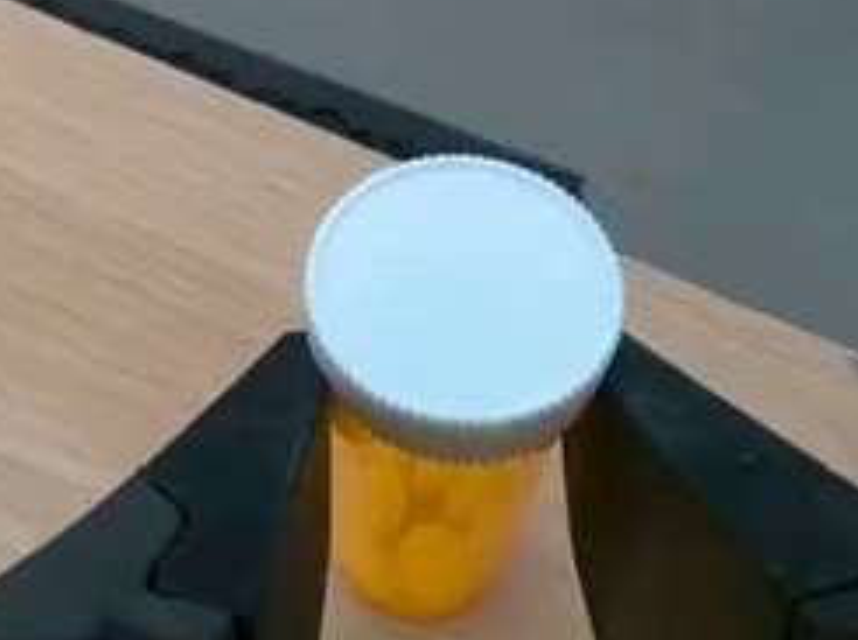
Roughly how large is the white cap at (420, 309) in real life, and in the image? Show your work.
Physical size ~ 2.6 cm
Opposite edges: (309, 309), (621, 309)
Apparent size = 621 - 309 = 312 px
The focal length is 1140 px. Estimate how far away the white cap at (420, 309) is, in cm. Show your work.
Depth = focal length * physical size / apparent size = 1140 * 2.6 / 312 = 9.5 cm
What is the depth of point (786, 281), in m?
1.249
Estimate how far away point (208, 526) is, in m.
0.069
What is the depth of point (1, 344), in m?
0.152
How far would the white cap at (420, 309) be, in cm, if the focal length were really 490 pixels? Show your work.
Depth = focal length * physical size / apparent size = 490 * 2.6 / 312 = 4.1 cm
